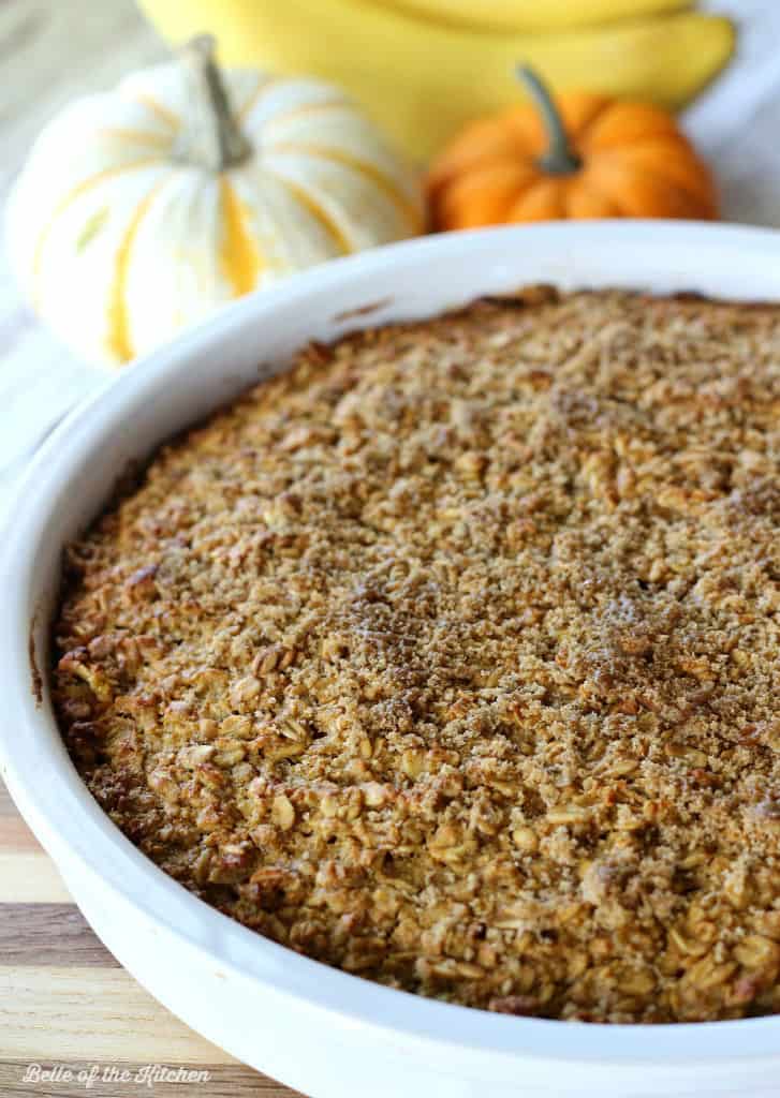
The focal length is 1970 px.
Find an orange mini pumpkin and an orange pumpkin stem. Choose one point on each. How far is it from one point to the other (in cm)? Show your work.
Orange mini pumpkin: at (568, 164), depth ≈ 52.7 cm
Orange pumpkin stem: at (553, 127), depth ≈ 52.1 cm
Gap across the image ≈ 1.0 cm
Depth gap = 52.7 - 52.1 = 0.6 cm
Distance = sqrt(gap across the image^2 + depth gap^2) = sqrt(1.0^2 + 0.6^2) = 1.2 cm
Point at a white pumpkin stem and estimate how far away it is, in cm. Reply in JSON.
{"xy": [209, 113], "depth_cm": 48.1}
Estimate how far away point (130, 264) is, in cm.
47.6
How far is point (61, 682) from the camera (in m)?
0.374
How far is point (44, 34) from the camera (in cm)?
63.4
